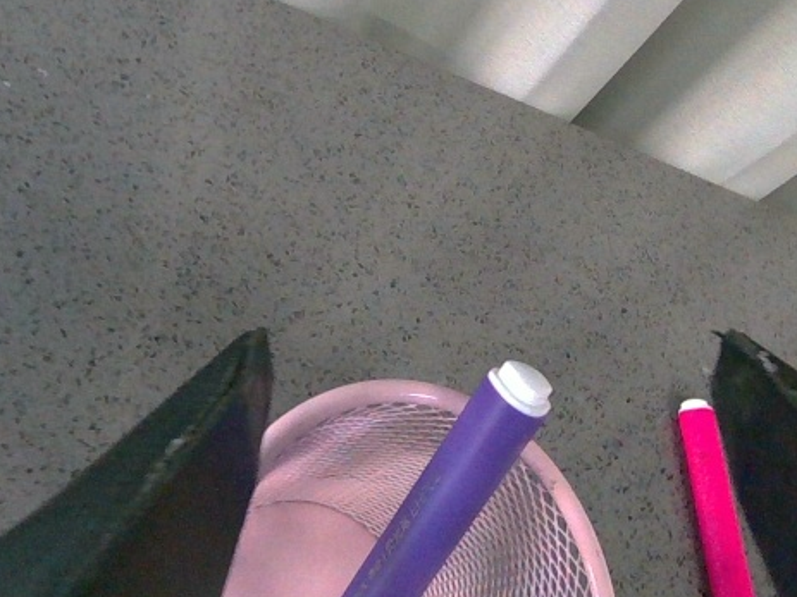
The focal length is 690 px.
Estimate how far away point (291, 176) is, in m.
0.298
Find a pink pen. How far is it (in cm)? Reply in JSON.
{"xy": [713, 501], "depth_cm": 28.6}
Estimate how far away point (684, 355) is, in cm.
34.8
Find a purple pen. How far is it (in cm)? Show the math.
Pixel: (503, 415)
Edge pixels: (417, 482), (472, 519)
Span in pixels = √((472 − 417)² + (519 − 482)²) = 66 px
Physical span ≈ 1.3 cm
Depth = focal length × physical span / span in pixels = 690 × 1.3 / 66 = 13.6 cm
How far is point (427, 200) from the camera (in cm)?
32.9
